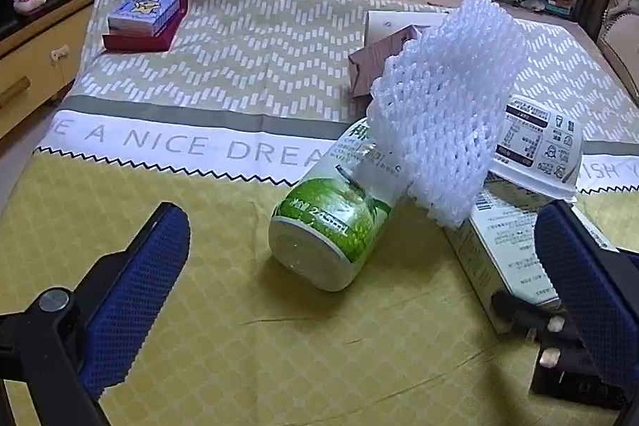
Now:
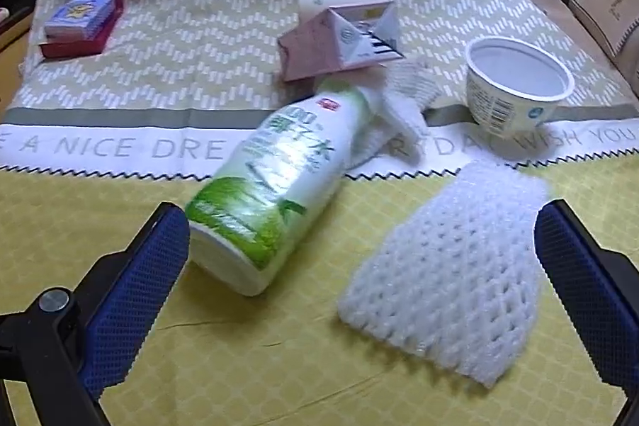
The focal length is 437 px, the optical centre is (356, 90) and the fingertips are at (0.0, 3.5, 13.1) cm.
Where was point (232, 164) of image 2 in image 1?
[321, 167]
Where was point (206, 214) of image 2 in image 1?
[302, 211]
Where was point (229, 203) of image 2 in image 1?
[323, 200]
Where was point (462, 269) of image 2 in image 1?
[520, 284]
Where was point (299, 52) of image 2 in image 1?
[370, 70]
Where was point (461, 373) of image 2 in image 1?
[518, 373]
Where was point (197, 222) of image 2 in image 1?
[292, 218]
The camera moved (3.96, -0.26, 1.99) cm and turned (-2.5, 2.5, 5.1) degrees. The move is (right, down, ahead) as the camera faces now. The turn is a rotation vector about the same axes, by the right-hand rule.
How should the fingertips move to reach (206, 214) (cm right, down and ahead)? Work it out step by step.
In image 1: (302, 211)
Lens distortion: too large to triangulate
Depth ≈ 18.2 cm
Right of the camera ≈ -6.7 cm
Down from the camera ≈ 5.5 cm
From the fingertips = (right, down, depth) - fingertips = (-6.7, 5.5, 18.2) - (0.0, 3.5, 13.1) = (-6.7, 2.0, 5.1) cm
Is that point where the fingertips would close? no
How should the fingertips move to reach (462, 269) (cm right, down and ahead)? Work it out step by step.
In image 1: (520, 284)
Lens distortion: too large to triangulate
Depth ≈ 19.5 cm
Right of the camera ≈ 5.2 cm
Down from the camera ≈ 8.7 cm
From the fingertips = (right, down, depth) - fingertips = (5.2, 8.7, 19.5) - (0.0, 3.5, 13.1) = (5.2, 5.2, 6.4) cm
Is that point where the fingertips would close? no
